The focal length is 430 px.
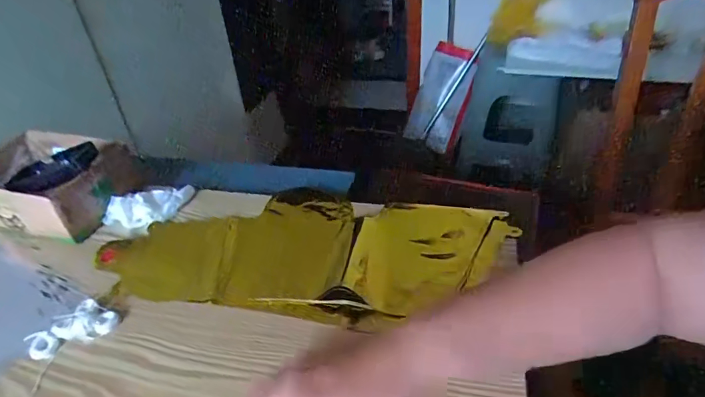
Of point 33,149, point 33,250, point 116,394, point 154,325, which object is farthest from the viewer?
point 33,149

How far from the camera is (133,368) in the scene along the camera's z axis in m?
0.379

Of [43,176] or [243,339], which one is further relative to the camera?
[43,176]

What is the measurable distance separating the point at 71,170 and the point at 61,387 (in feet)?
0.914

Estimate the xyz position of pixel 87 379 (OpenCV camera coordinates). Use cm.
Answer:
(-22.9, 15.6, 37.6)

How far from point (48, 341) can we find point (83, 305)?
0.135 ft

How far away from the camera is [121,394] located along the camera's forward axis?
0.360 m

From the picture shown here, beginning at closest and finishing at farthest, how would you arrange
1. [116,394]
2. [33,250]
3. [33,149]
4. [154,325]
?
[116,394]
[154,325]
[33,250]
[33,149]

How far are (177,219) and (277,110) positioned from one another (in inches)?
7.78

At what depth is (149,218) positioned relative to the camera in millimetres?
540

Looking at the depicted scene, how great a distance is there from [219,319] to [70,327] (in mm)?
143

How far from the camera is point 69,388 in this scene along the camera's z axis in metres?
0.370

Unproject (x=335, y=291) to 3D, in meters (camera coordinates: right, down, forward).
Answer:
(-0.016, 0.090, 0.419)

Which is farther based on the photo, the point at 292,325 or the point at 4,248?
the point at 4,248

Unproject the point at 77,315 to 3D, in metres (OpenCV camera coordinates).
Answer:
(-0.266, 0.113, 0.421)

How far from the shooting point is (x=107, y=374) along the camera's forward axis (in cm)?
37.7

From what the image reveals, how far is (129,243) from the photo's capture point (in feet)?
1.658

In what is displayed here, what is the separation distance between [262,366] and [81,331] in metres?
0.188

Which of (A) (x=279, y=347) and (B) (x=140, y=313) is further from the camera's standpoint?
(B) (x=140, y=313)

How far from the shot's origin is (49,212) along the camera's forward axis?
49.8 cm

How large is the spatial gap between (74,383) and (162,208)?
22.9 centimetres

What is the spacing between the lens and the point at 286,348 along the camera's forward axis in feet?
1.241

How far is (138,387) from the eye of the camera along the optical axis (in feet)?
1.193
